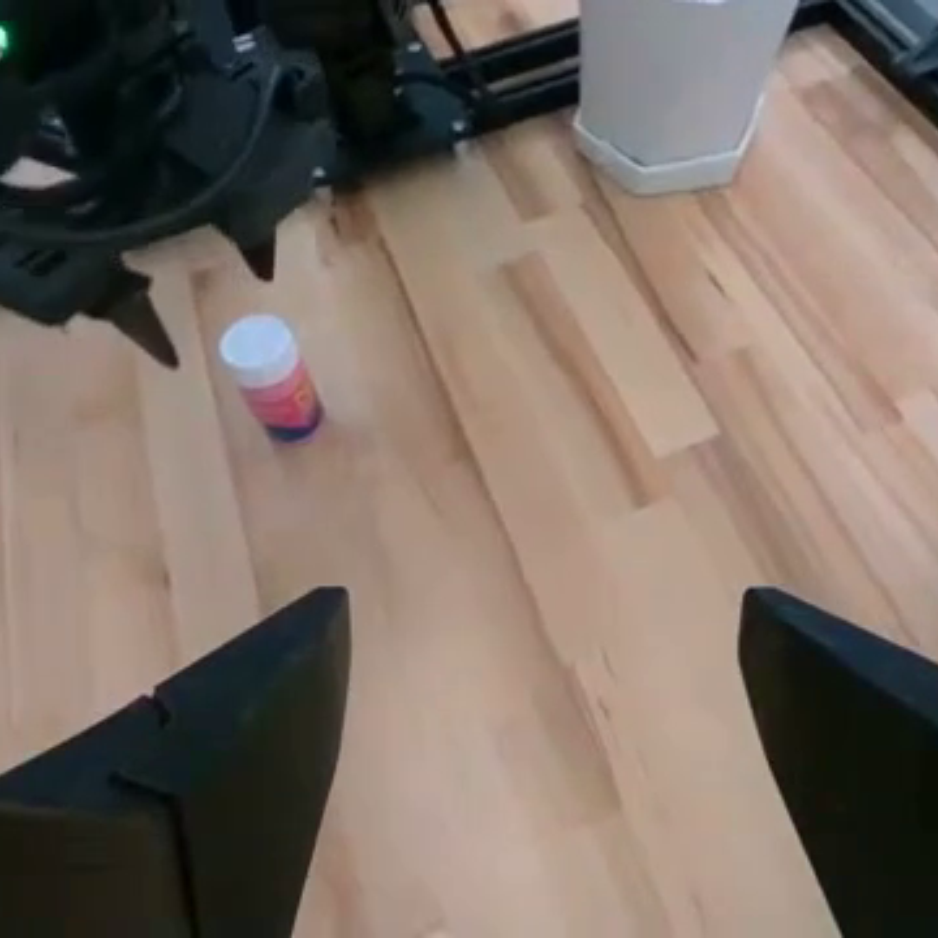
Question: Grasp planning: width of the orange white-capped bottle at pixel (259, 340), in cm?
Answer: Approx. 3.7 centimetres.

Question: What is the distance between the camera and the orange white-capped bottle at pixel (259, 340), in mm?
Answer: Approx. 452 millimetres.

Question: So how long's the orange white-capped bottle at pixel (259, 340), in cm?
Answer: Approx. 7.6 centimetres.

